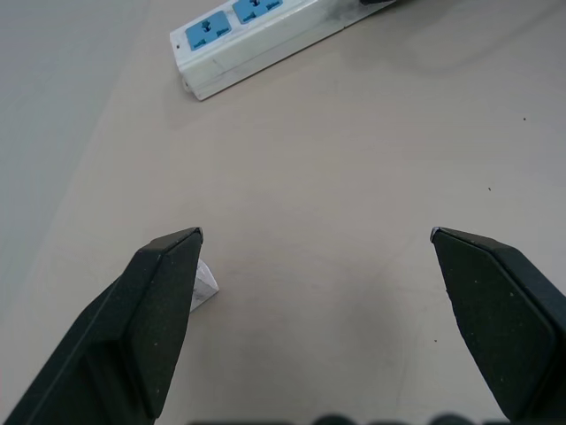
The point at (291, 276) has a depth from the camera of 0.181 metres.
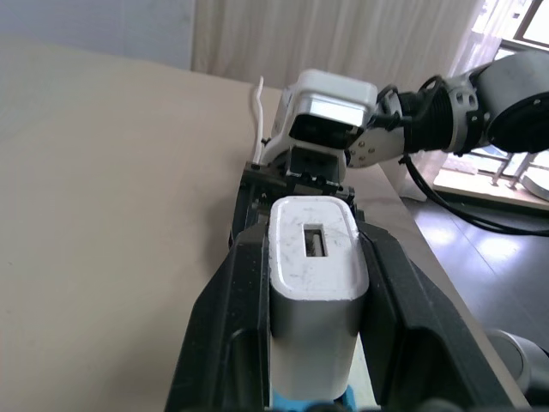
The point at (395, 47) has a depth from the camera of 1.249 metres.
